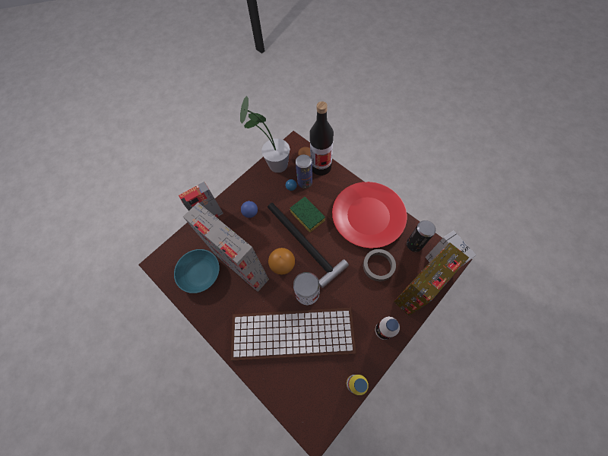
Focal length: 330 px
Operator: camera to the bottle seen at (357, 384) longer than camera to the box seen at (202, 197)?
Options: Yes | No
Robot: No
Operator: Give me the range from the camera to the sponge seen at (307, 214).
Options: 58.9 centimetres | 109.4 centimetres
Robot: 109.4 centimetres
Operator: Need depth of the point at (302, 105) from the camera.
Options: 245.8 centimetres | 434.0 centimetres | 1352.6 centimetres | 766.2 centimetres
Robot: 245.8 centimetres
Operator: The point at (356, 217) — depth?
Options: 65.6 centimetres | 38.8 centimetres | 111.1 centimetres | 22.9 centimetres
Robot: 111.1 centimetres
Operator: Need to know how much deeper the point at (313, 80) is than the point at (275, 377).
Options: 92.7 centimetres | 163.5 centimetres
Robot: 163.5 centimetres
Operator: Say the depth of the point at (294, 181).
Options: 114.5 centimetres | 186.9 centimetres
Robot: 114.5 centimetres
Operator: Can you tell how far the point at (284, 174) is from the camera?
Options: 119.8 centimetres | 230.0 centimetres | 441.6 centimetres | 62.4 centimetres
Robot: 119.8 centimetres
